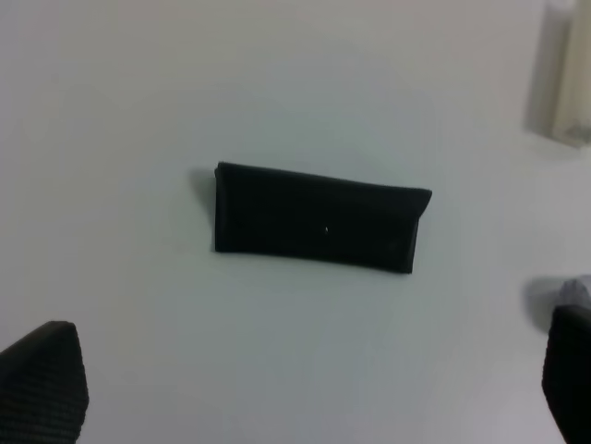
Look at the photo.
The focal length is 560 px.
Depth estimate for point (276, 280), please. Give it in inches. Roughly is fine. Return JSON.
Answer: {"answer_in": 18}
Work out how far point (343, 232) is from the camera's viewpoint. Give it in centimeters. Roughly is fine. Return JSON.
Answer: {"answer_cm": 44}
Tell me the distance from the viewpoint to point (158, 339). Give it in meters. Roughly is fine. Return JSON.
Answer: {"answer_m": 0.42}
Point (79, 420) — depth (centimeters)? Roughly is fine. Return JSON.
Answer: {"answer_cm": 12}
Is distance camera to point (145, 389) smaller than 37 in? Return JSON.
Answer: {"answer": true}
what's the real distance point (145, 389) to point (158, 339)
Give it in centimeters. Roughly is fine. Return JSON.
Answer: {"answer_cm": 4}
